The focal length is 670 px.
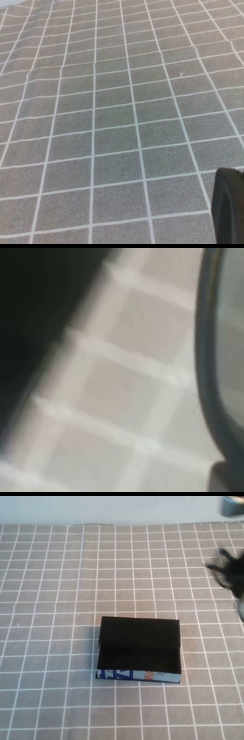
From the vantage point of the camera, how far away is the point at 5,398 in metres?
0.307

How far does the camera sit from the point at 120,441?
346 millimetres

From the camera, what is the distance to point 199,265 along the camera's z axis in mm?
351

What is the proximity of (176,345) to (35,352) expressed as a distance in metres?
0.078

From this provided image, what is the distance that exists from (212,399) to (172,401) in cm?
1.9

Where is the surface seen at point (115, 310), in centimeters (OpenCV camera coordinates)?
(-0.3, -3.1, 34.8)

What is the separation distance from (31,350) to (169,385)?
0.078 metres

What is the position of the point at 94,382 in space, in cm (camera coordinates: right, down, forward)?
(-1.4, 0.7, 34.6)

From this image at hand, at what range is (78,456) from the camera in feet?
1.130

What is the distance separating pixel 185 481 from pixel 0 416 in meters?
0.102

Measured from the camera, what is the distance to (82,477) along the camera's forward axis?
1.130 feet

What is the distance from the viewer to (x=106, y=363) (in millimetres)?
347

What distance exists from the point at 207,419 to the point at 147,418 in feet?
0.098

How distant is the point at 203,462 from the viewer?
0.348 metres

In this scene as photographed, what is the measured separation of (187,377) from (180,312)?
0.108ft

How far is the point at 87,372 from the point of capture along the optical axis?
1.135 feet

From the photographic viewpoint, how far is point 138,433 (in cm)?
34.7

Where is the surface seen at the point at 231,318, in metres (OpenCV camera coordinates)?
(0.054, -0.026, 0.350)
